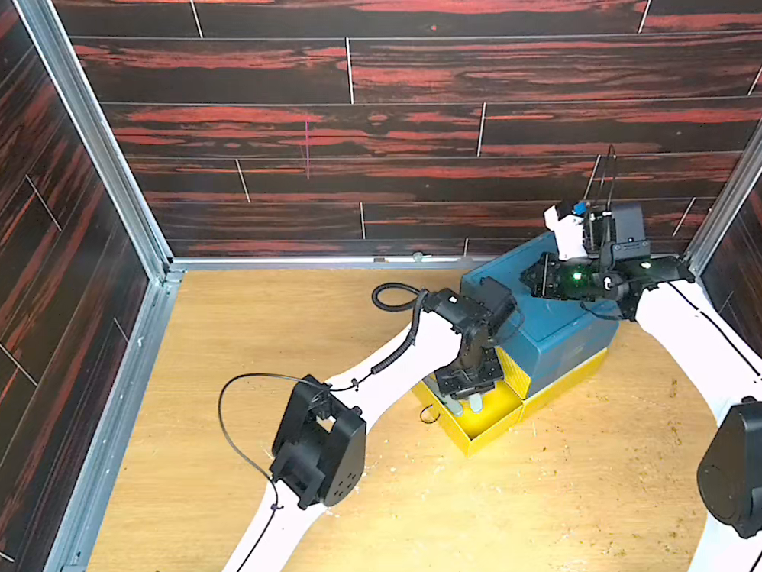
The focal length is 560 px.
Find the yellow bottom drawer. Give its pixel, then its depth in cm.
(502, 407), 99.4 cm
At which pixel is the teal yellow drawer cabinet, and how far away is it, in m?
(553, 339), 0.825 m
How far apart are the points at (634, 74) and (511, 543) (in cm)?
78.1
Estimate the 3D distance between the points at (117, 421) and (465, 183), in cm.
79.0
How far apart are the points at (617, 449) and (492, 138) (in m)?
0.59
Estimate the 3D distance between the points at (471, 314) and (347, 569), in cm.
44.3
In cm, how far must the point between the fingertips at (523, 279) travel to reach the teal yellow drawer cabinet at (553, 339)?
13.0
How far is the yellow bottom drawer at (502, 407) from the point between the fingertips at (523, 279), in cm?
23.6
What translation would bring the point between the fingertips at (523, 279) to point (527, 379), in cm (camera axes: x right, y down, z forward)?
-0.1, 15.8, -3.8
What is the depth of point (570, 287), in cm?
78.9
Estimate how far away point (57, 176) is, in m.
0.91
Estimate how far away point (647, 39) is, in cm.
87.6
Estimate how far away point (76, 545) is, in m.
0.88
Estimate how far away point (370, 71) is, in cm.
91.0
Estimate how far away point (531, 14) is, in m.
0.84
